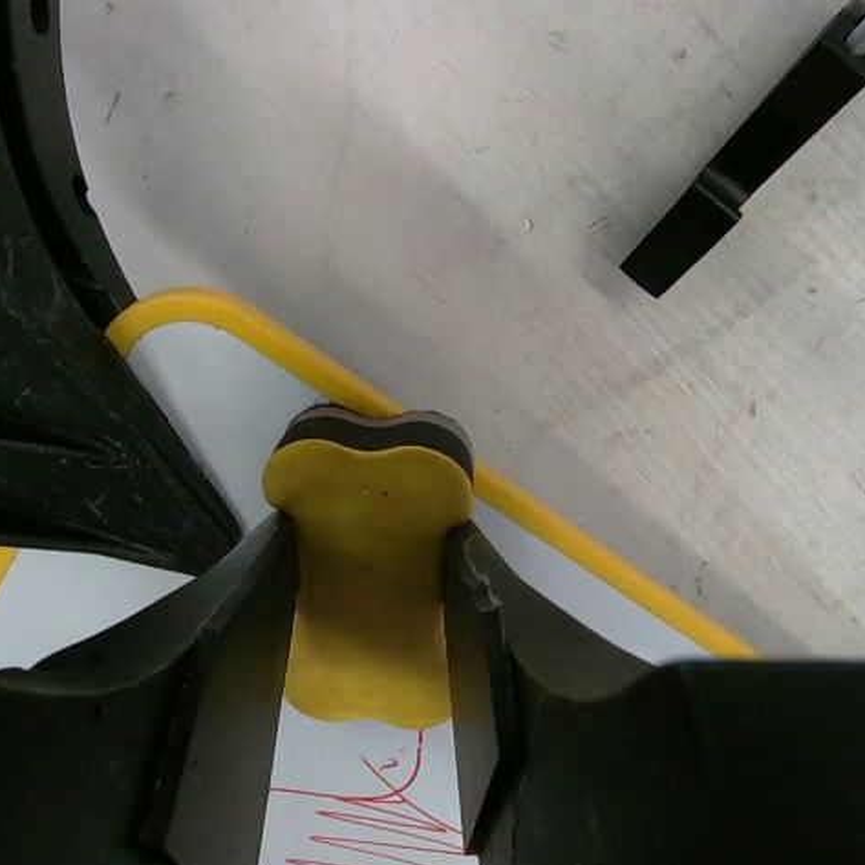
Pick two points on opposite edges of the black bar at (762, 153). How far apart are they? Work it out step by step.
True size: about 1.2 cm
Edges: (737, 131), (778, 167)
Size in pixels = sqrt((778 - 737)^2 + (167 - 131)^2) = 55 px
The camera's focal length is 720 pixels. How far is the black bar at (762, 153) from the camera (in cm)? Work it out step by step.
Depth = focal length * true size / size in pixels = 720 * 1.2 / 55 = 15.7 cm
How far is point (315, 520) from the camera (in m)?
0.14
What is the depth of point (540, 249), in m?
0.21
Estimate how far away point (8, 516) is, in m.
0.15
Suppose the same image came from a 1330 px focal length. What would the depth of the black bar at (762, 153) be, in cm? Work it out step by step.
Depth = focal length * true size / size in pixels = 1330 * 1.2 / 55 = 29.0 cm
